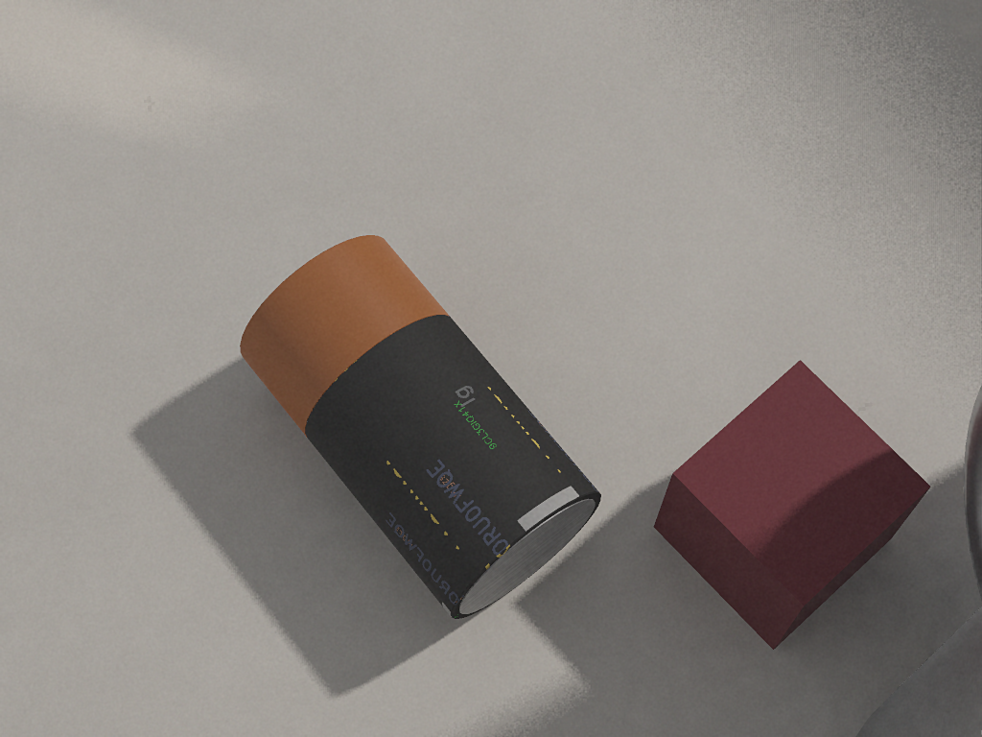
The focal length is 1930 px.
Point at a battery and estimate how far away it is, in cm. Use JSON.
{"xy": [417, 424], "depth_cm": 32.0}
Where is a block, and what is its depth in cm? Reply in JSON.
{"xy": [787, 503], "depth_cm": 31.9}
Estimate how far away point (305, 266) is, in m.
0.330
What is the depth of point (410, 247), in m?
0.368
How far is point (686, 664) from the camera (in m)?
0.340
